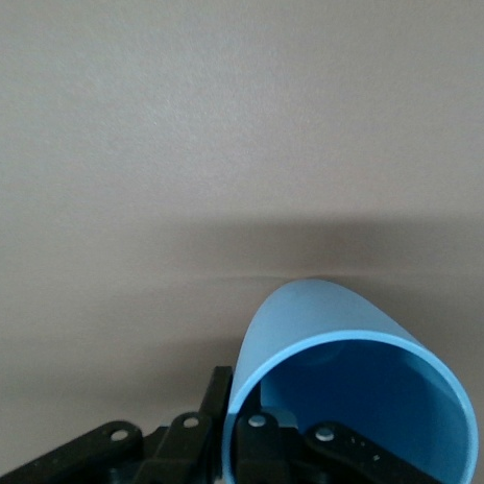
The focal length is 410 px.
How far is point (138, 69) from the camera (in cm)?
20.7
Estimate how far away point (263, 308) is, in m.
0.199
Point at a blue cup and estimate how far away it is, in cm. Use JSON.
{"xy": [330, 359], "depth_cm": 22.4}
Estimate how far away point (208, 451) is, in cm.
11.2
